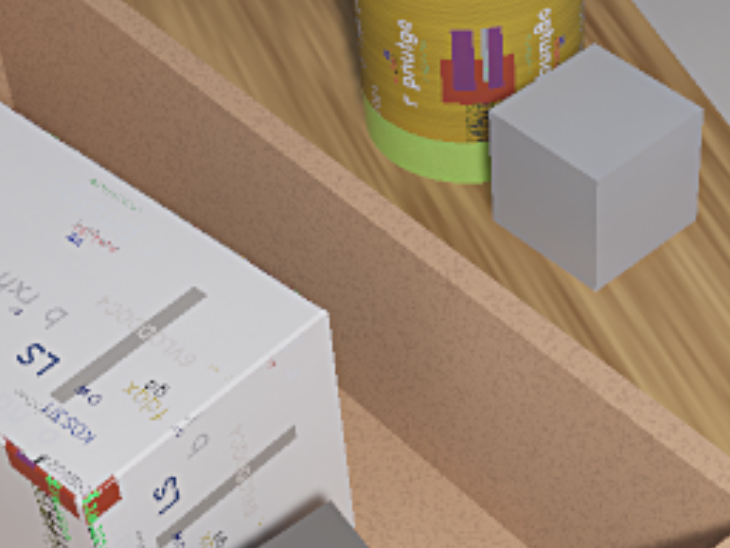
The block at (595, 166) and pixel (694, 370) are 2 inches apart.
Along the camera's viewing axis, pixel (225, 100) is 19 inches out.
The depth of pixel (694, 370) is 20 inches.
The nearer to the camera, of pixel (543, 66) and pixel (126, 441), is pixel (126, 441).
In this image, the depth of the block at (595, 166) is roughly 20 inches.
